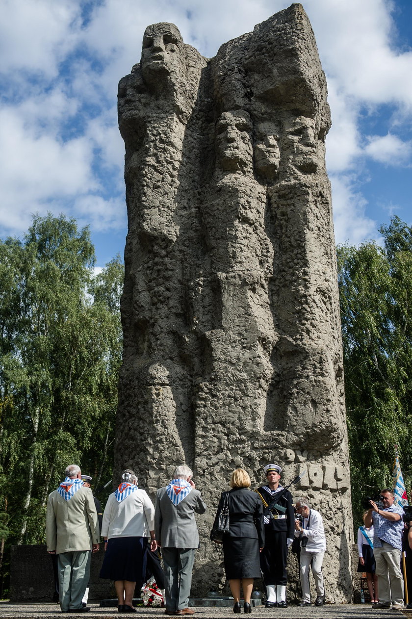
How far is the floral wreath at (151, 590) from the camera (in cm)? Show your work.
Edge pixels: (153, 577), (153, 607)
Actual size ≈ 33.3 cm
Size in pixels = 607 - 577 = 30 px
Focal length ≈ 660 px
Distance = focal length × actual size / size in pixels = 660 × 33.3 / 30 = 732.6 cm
